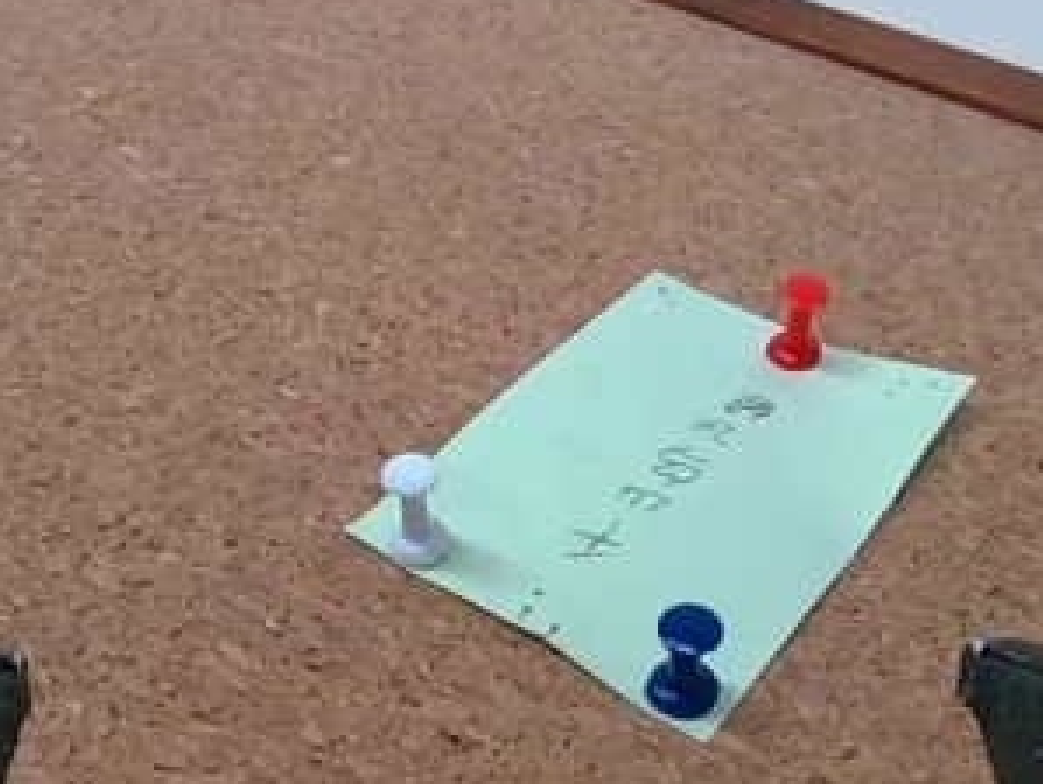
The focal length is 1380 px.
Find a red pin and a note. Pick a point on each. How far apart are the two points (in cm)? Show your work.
Red pin: pixel (799, 323), depth ≈ 19.3 cm
Note: pixel (670, 488), depth ≈ 17.6 cm
Difference in the image plane ≈ 3.3 cm
Depth difference = 19.3 - 17.6 = 1.7 cm
Total distance = sqrt(difference in the image plane^2 + depth difference^2) = sqrt(3.3^2 + 1.7^2) = 3.7 cm
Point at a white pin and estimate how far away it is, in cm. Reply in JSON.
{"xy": [411, 502], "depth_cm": 15.9}
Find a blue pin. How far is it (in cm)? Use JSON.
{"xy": [684, 663], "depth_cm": 14.5}
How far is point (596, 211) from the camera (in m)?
0.23
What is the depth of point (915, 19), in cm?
30.8
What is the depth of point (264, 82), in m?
0.26
